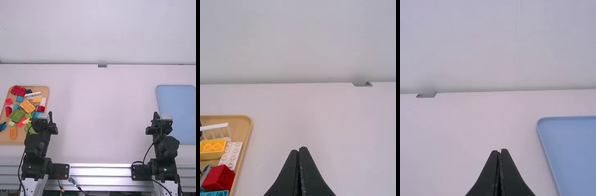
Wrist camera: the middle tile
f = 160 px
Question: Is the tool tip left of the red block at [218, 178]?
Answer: no

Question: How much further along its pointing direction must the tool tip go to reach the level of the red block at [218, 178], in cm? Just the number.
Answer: 9.2

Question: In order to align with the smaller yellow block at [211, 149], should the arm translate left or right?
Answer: left

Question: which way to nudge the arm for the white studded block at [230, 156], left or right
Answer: left

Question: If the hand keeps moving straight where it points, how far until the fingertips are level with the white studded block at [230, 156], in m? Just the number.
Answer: 0.149

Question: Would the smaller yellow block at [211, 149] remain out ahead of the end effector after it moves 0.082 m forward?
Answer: yes

